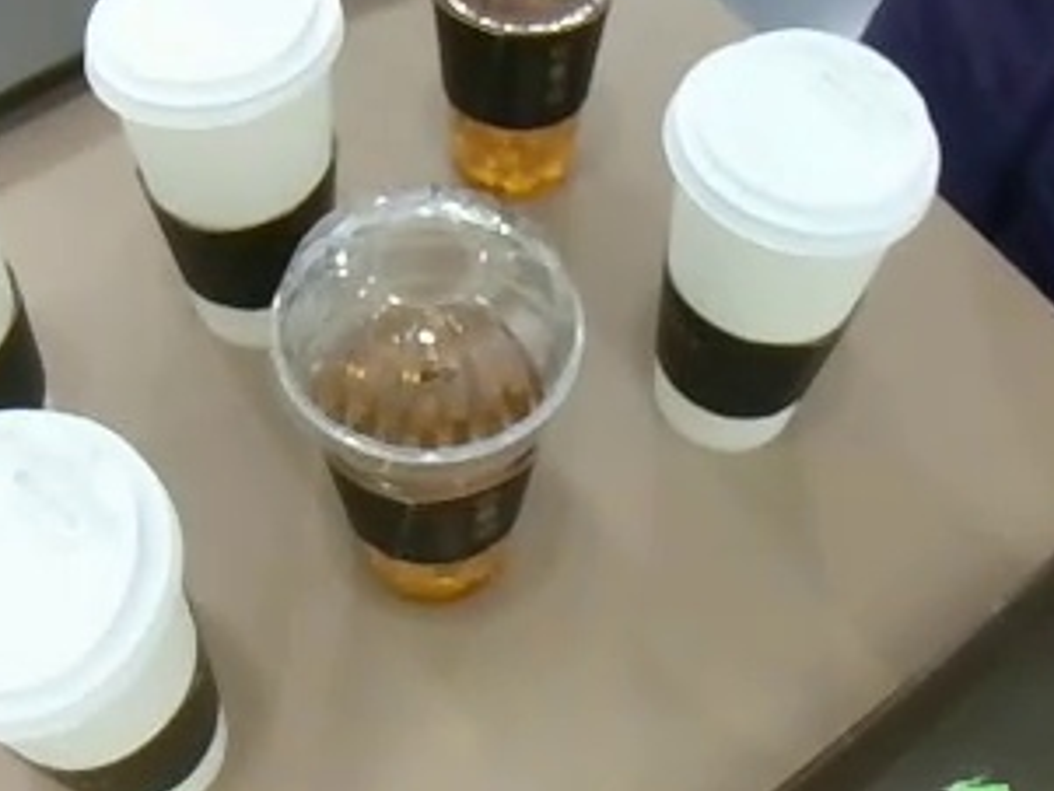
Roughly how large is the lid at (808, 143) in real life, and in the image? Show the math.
True size ≈ 8.7 cm
Endpoints: (667, 143), (936, 143)
Apparent size = 936 - 667 = 269 px
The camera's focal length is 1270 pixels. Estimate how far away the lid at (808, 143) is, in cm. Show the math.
Distance = focal length · true size / apparent size = 1270 · 8.7 / 269 = 41.1 cm
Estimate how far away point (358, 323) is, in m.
0.35
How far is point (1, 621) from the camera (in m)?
0.29
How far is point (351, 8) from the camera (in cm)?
63.3
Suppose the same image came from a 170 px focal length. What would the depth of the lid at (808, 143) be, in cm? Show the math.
Distance = focal length · true size / apparent size = 170 · 8.7 / 269 = 5.5 cm
